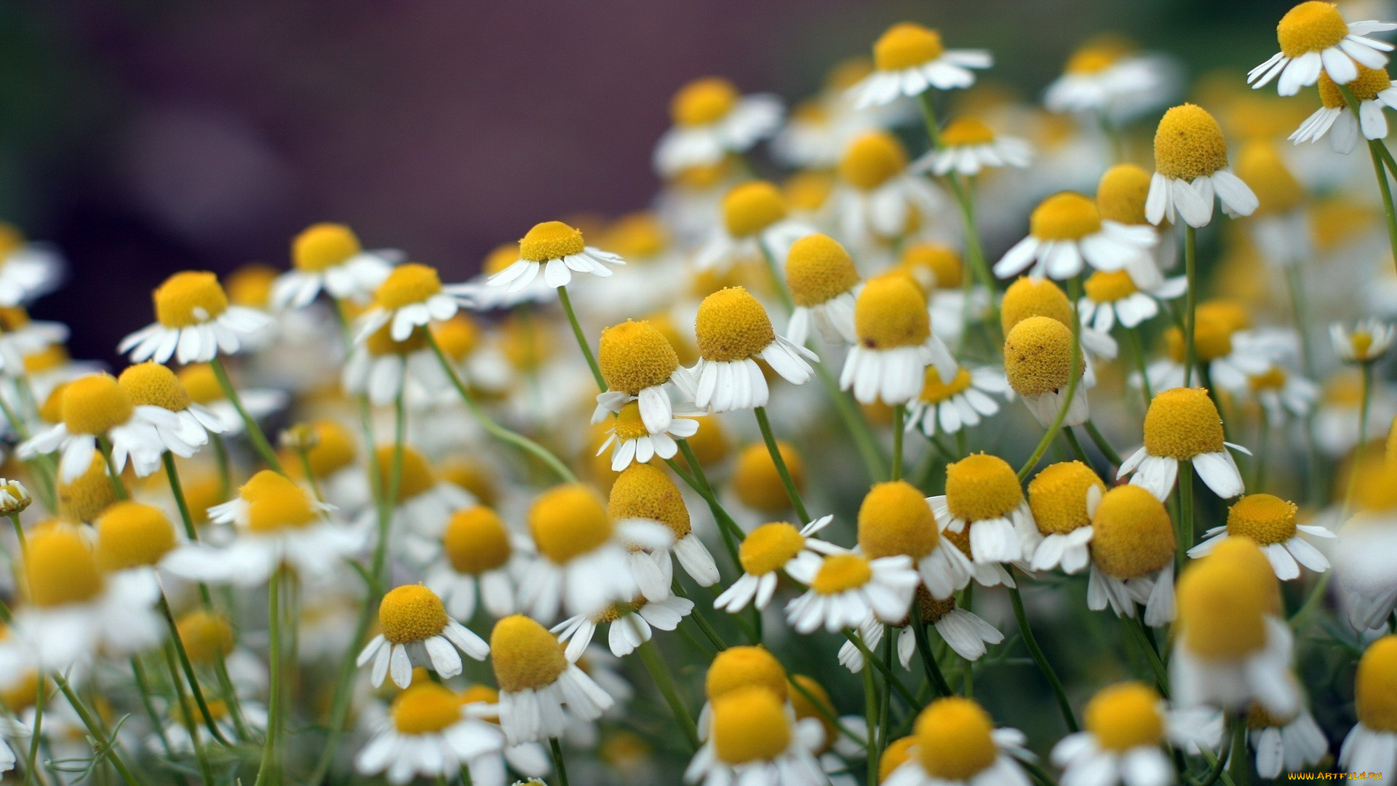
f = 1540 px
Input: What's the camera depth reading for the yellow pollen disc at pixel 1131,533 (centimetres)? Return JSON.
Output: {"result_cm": 14.0}
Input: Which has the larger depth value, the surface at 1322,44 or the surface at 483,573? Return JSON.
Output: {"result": "surface at 483,573"}
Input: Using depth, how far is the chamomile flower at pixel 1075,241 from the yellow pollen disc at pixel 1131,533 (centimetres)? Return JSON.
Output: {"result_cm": 3.6}
